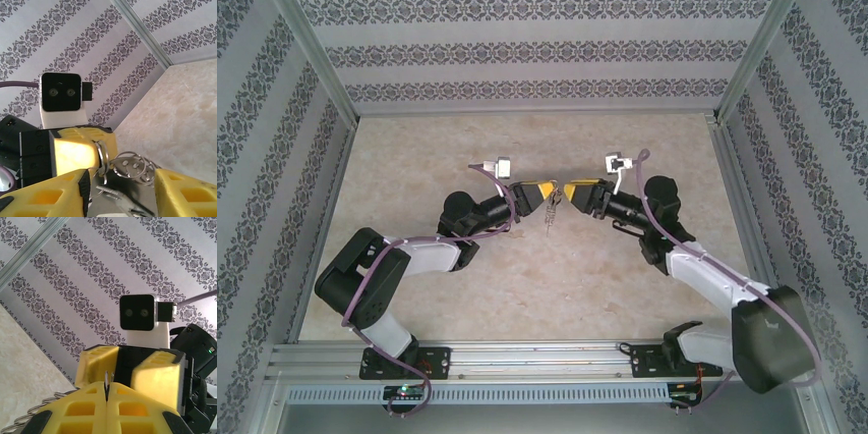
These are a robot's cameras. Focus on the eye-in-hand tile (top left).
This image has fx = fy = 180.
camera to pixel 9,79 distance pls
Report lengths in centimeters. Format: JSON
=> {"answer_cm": 68.0}
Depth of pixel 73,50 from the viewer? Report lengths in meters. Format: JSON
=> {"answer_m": 0.736}
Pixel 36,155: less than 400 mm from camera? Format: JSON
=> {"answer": true}
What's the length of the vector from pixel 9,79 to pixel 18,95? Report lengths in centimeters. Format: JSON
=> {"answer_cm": 6.4}
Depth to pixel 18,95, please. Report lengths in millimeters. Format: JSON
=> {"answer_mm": 695}
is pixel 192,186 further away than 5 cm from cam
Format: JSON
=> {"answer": true}
